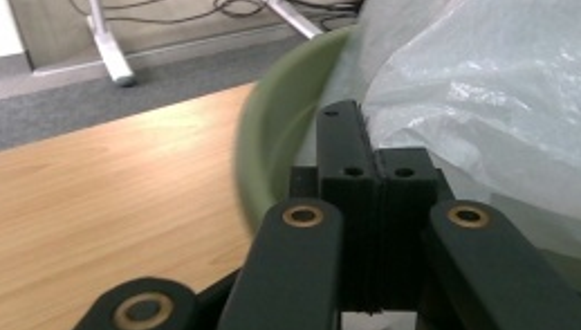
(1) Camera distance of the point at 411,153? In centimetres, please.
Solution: Roughly 9.6 cm
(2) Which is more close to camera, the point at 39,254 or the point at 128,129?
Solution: The point at 39,254
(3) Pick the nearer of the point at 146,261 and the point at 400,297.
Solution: The point at 400,297
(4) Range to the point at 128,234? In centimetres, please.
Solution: Roughly 39.6 cm
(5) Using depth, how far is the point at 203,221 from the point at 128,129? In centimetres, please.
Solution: Roughly 14.9 cm
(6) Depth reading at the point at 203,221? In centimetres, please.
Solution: Roughly 40.8 cm
